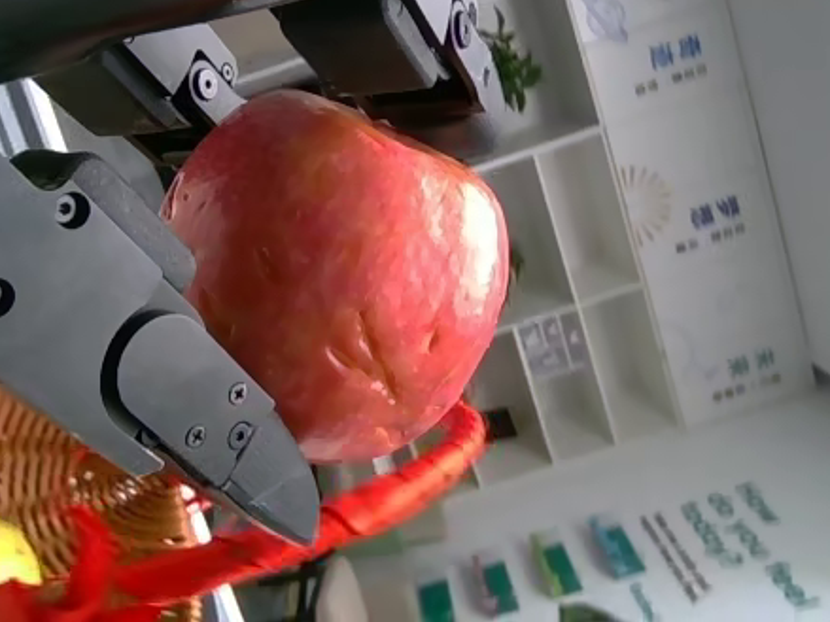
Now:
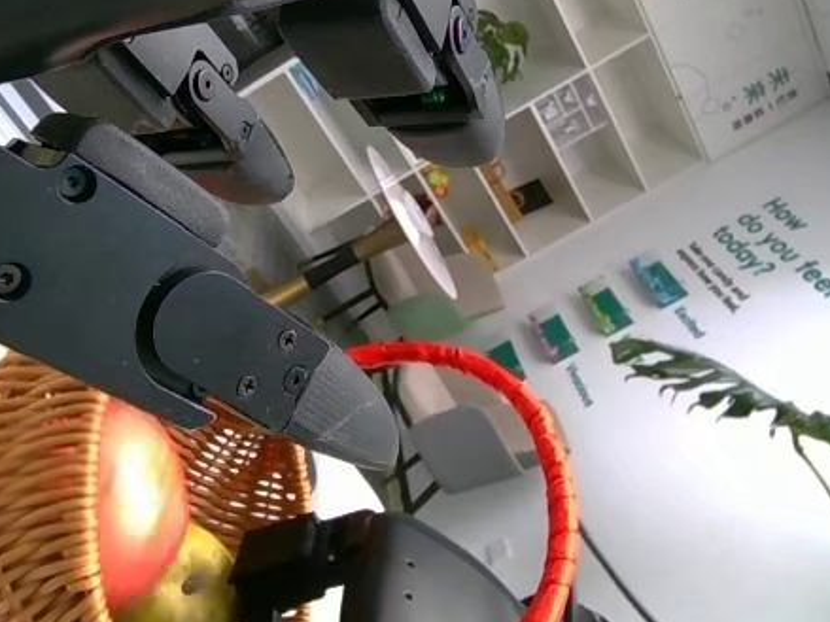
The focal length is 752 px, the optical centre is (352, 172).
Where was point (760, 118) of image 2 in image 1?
[741, 395]
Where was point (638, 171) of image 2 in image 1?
[610, 421]
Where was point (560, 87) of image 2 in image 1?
[546, 318]
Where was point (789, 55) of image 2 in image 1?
[776, 338]
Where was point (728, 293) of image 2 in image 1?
[690, 579]
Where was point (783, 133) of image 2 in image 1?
[763, 415]
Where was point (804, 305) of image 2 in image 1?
[771, 611]
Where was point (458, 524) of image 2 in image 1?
out of view
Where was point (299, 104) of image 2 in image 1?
hidden
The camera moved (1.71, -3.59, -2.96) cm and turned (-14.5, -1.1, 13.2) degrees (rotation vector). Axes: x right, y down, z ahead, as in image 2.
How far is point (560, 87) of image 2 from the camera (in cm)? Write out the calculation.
Match in image 1: (546, 318)
Lens distortion: small
Without the rotation = (546, 318) rotated by (14.5, 1.1, -13.2) degrees = (566, 78)
Disparity in y = 78 − 87 = -9 px, too small to triangulate
Depth ≈ 360.7 cm
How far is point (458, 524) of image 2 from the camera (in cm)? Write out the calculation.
Match in image 1: out of view, so can't triangulate
Depth ≈ 296.8 cm
